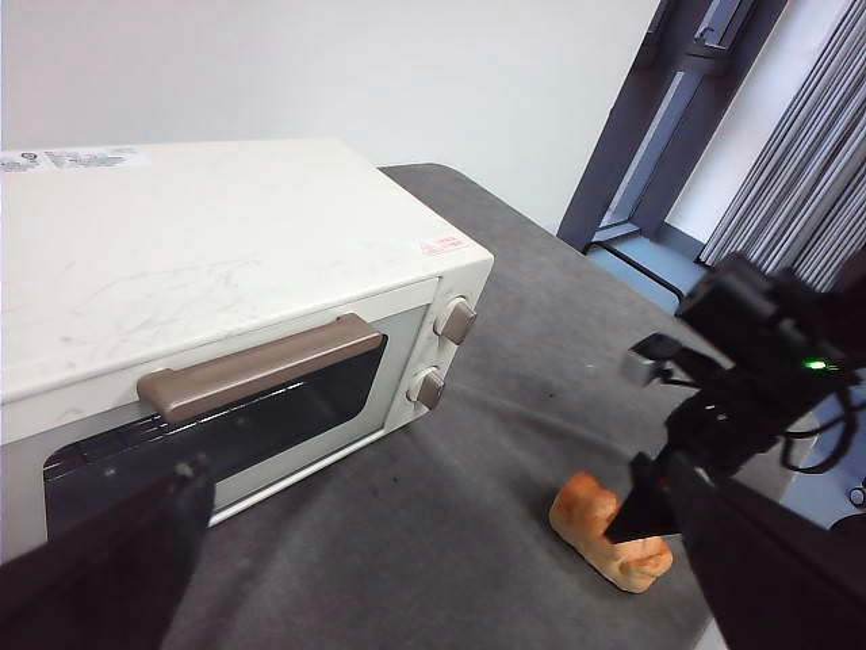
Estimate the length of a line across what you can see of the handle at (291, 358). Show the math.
True span ~ 13.2 cm
Edges: (143, 404), (377, 333)
Span in pixels = sqrt((377 - 143)**2 + (404 - 333)**2) = 245 px
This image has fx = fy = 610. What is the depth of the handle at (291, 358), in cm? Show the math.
Distance from the camera = focal length * true span / span in pixels = 610 * 13.2 / 245 = 32.9 cm
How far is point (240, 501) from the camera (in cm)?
44.2
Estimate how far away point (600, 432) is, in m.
0.691
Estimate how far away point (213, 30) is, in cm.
69.9
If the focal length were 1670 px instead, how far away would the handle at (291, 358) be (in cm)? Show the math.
Distance from the camera = focal length * true span / span in pixels = 1670 * 13.2 / 245 = 90.0 cm
